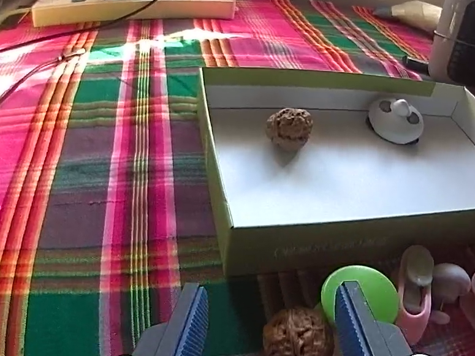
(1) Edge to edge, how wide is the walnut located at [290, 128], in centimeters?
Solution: Probably around 2.9 centimeters.
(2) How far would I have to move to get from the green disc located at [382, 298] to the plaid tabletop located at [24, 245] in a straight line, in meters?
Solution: roughly 0.177 meters
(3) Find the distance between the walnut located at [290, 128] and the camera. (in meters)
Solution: Looks like 0.232 meters.
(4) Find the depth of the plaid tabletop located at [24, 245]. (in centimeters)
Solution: Close to 16.8 centimeters.
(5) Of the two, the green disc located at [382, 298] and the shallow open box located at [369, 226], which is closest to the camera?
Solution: The closer one is the green disc.
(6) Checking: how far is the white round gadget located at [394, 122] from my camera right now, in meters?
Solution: 0.275 meters, roughly.
